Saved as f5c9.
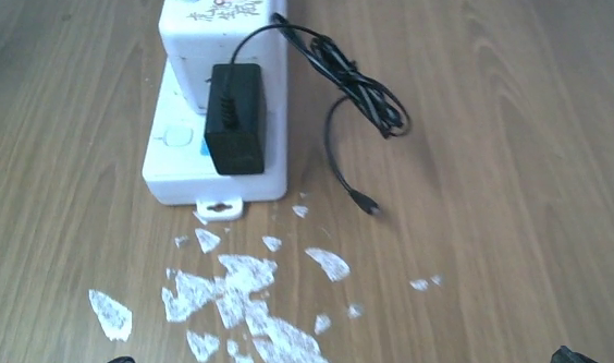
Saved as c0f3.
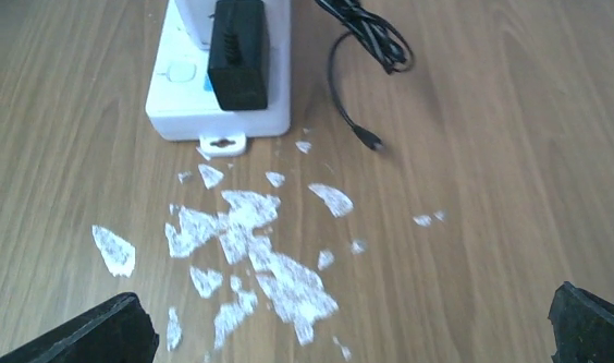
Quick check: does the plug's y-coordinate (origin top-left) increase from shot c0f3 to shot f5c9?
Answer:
yes
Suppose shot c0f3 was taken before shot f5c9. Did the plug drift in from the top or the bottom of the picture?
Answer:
the top
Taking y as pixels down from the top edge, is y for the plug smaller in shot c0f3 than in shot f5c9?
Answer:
yes
